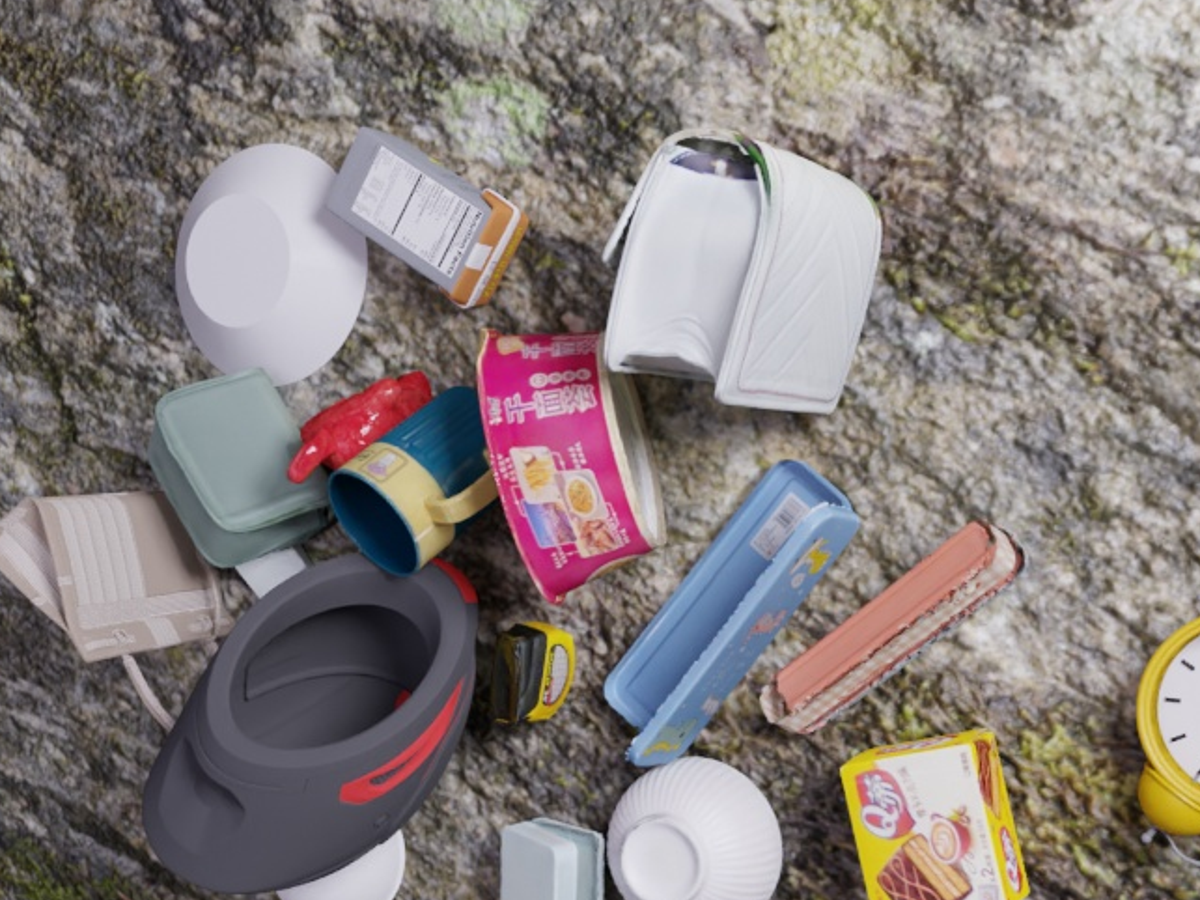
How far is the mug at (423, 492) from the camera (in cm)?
109.6
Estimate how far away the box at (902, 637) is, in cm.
104.7
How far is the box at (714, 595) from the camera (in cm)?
107.9
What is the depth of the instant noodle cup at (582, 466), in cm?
106.5
